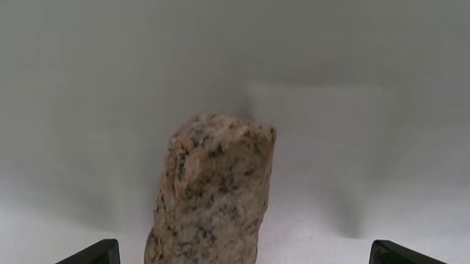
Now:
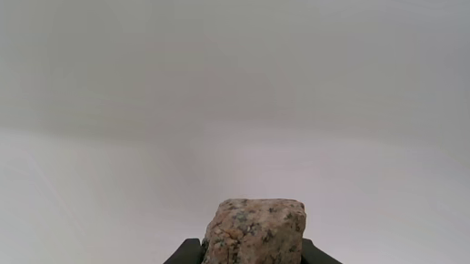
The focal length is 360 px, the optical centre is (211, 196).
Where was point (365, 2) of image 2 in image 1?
out of view
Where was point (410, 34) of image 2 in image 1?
out of view
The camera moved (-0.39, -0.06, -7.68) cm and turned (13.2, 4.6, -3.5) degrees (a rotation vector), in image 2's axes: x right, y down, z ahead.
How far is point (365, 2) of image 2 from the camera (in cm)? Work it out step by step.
Match in image 1: out of view, so can't triangulate
Estimated depth ~ 18.0 cm
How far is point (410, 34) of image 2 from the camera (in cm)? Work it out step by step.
Match in image 1: out of view, so can't triangulate
Estimated depth ~ 18.1 cm
